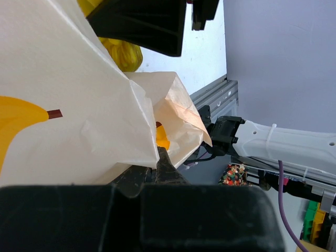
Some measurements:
Less than 0.63 metres from the camera: is that where point (190, 47) is? Reply YES or NO.
=> YES
Say the depth of point (264, 122). Round it.
=> 0.71 metres from the camera.
Can you measure point (264, 122) to point (286, 43)? Round it.
=> Straight line: 0.26 metres.
Taking depth into account, what's the distance between point (107, 158) and point (219, 163)? Round it.
=> Around 0.67 metres.
